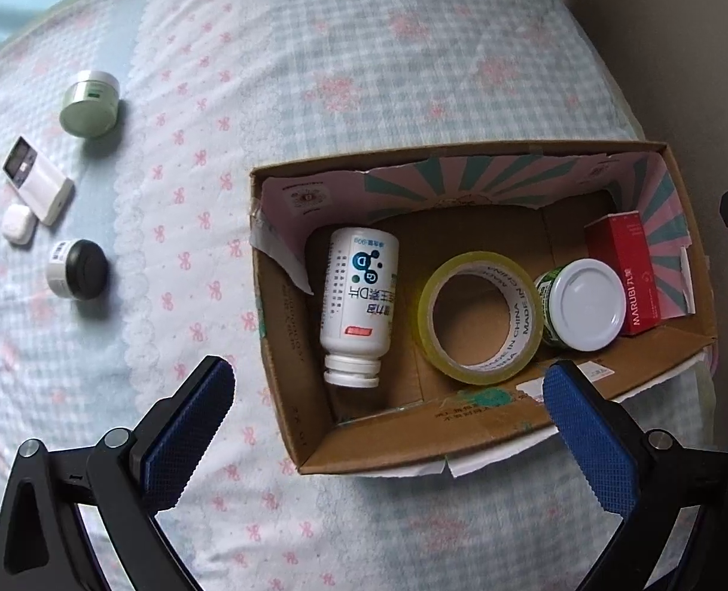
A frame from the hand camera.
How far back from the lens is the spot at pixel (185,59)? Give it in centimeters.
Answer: From the lens, the spot at pixel (185,59) is about 30.9 cm away.
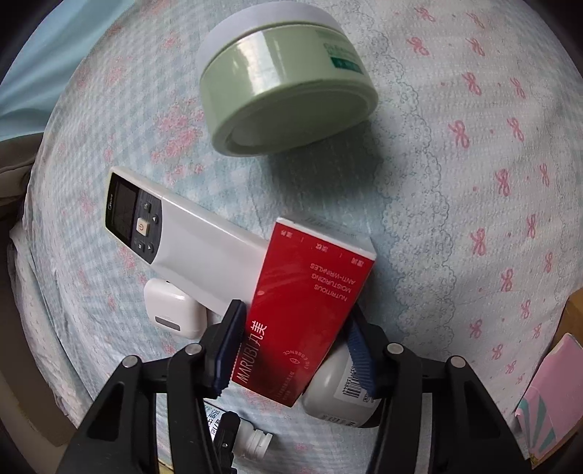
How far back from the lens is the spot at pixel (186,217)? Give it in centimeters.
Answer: From the lens, the spot at pixel (186,217) is about 11.9 cm away.
